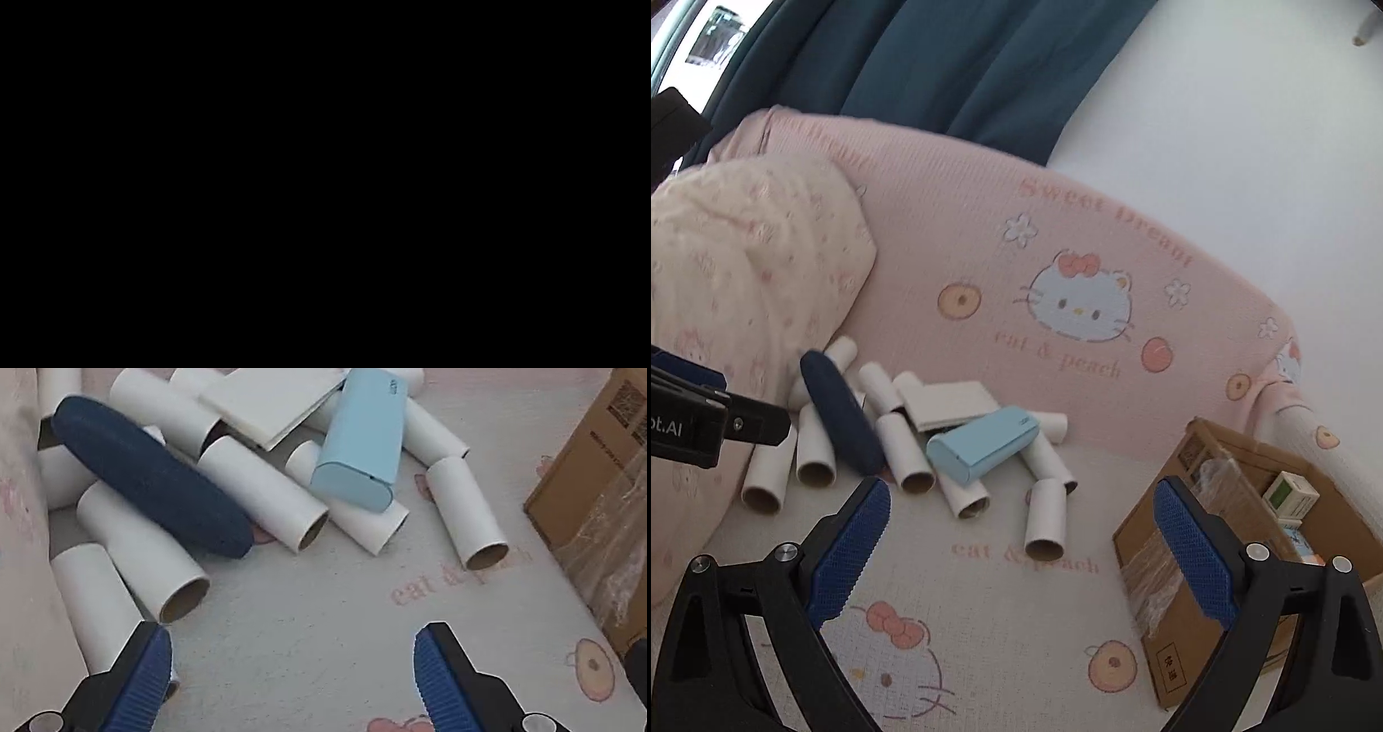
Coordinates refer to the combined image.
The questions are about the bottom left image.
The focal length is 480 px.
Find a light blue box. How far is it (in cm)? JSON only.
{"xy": [360, 434], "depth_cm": 36.3}
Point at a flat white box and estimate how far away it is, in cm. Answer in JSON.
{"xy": [279, 392], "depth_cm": 40.3}
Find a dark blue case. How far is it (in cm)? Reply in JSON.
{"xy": [155, 477], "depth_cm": 28.0}
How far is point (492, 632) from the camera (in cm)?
35.3
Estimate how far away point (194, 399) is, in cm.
38.7
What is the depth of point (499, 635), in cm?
35.2
